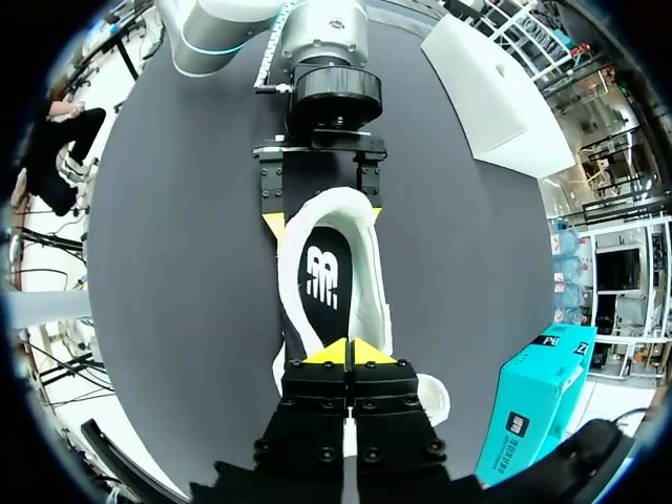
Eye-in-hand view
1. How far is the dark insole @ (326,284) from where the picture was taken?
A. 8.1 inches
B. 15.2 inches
A
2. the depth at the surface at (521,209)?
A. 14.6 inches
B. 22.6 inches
A
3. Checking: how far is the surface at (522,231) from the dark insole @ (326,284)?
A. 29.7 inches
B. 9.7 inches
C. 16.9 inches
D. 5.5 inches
C
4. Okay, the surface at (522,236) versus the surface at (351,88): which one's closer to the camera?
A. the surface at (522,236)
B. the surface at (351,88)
B
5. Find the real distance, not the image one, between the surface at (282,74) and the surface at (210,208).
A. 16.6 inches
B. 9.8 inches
B
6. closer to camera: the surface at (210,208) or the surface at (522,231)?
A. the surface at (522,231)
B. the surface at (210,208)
B
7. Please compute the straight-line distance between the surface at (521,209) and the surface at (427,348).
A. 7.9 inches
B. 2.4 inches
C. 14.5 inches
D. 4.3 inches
C
